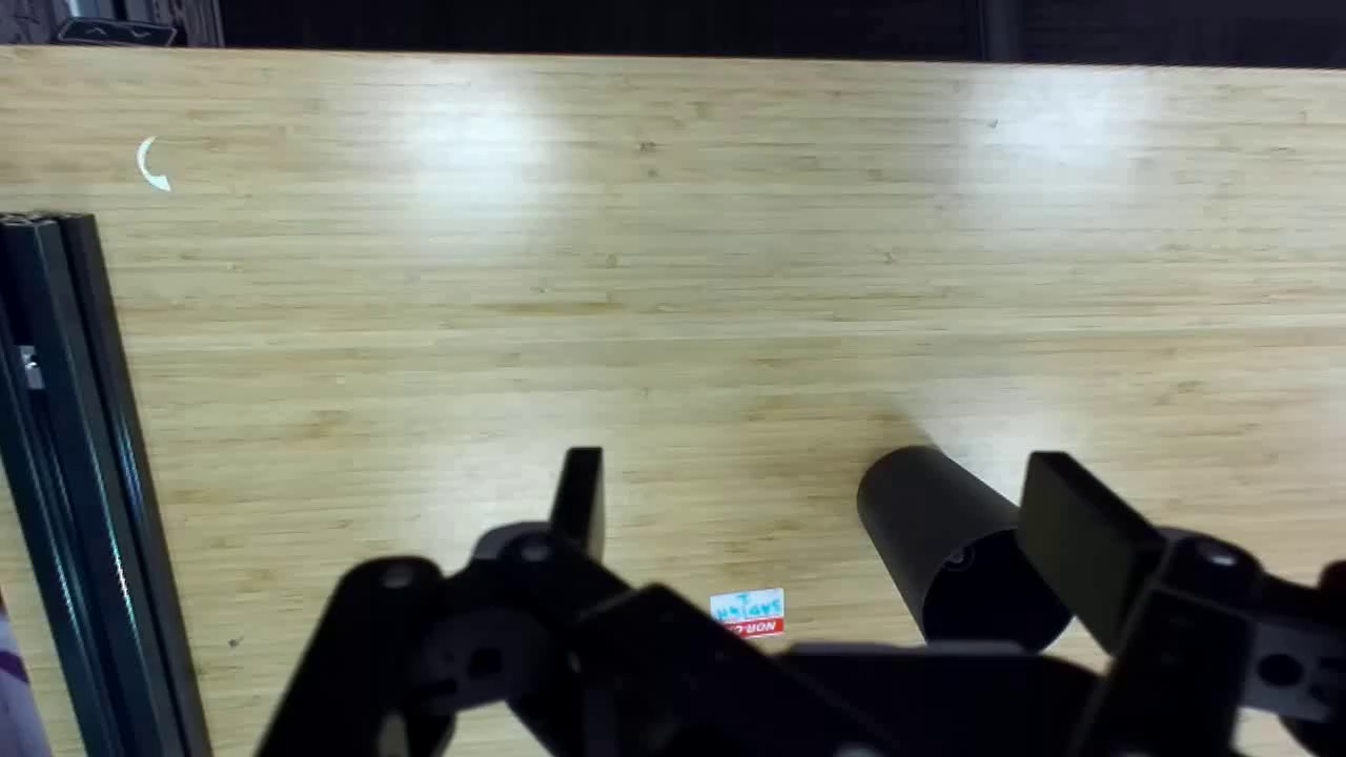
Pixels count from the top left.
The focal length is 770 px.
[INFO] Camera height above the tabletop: 43.6 centimetres
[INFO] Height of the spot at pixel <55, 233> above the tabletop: 2.9 centimetres
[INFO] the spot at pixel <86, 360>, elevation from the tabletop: 2.7 centimetres
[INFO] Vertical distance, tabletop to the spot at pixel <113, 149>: 0.0 centimetres
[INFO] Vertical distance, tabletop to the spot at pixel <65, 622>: 3.6 centimetres
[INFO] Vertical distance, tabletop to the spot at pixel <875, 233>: 0.0 centimetres
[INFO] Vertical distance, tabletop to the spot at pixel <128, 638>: 3.5 centimetres
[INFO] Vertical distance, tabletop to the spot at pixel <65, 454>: 3.7 centimetres
